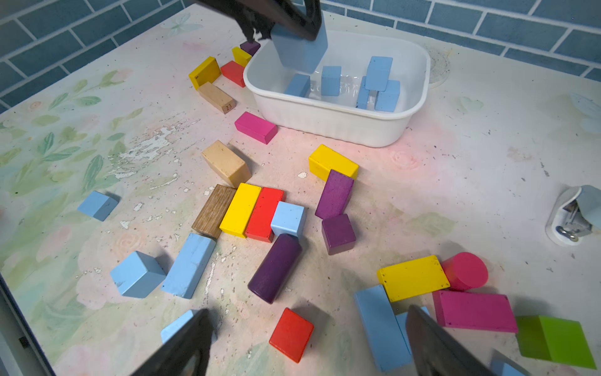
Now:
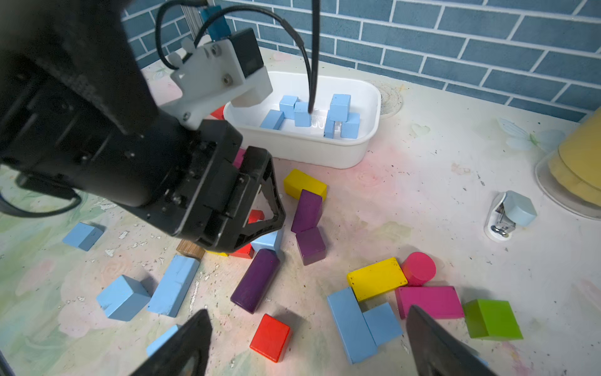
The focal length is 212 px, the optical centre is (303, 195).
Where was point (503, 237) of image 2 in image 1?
[571, 241]
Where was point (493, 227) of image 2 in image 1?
[559, 229]
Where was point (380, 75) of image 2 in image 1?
[424, 36]
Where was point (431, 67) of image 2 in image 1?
[491, 26]
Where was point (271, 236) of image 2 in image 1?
[294, 220]
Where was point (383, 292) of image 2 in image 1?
[420, 294]
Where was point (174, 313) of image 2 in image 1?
[189, 294]
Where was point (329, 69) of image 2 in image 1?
[363, 28]
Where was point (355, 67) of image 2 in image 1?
[394, 26]
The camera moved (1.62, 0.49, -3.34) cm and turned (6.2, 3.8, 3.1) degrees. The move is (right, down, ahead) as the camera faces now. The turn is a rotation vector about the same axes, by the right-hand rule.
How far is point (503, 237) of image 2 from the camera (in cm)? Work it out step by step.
In image 1: (571, 241)
Lens distortion: small
Corrected for the turn = (571, 241) rotated by (-6.2, -3.8, -3.1) degrees = (546, 247)
Shift in x = 546 − 503 = 43 px
Pixels from centre = 546 − 303 = 243 px
Depth = (focal length × move right − pixels from centre × move ahead) ÷ shift = (212 × 1.62 − 243 × (-3.34)) ÷ 43 = (343.44 − (-811.62)) ÷ 43 = 1155.06 ÷ 43 = 26.9 cm
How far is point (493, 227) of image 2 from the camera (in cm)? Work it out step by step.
In image 1: (559, 229)
Lens distortion: small
Corrected for the turn = (559, 229) rotated by (-6.2, -3.8, -3.1) degrees = (533, 237)
Shift in x = 533 − 493 = 40 px
Pixels from centre = 533 − 303 = 230 px
Depth = (focal length × move right − pixels from centre × move ahead) ÷ shift = (212 × 1.62 − 230 × (-3.34)) ÷ 40 = (343.44 − (-768.2)) ÷ 40 = 1111.64 ÷ 40 = 27.8 cm
